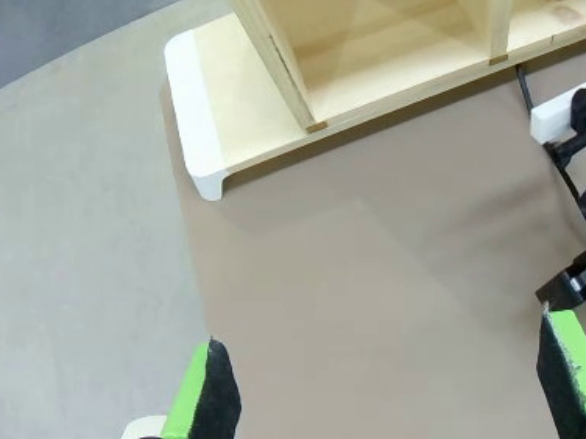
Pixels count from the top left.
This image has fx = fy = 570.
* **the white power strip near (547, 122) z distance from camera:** 35.4 cm
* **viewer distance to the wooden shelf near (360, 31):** 55.1 cm
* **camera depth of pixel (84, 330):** 152.4 cm
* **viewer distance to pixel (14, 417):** 150.2 cm
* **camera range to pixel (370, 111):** 53.8 cm
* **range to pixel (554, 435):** 45.5 cm
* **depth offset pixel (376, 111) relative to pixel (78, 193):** -113.1 cm
